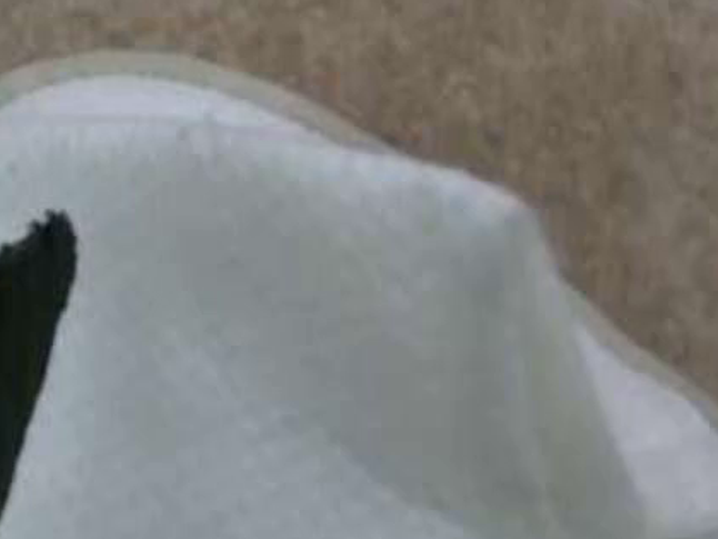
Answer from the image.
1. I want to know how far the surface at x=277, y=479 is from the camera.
~13.7 cm
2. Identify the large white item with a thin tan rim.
It looks like a soft fabric slipper.
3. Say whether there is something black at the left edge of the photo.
Yes, there is something black at the left edge.
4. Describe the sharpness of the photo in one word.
Blurry
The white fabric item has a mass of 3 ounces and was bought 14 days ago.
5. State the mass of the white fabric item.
3 ounces
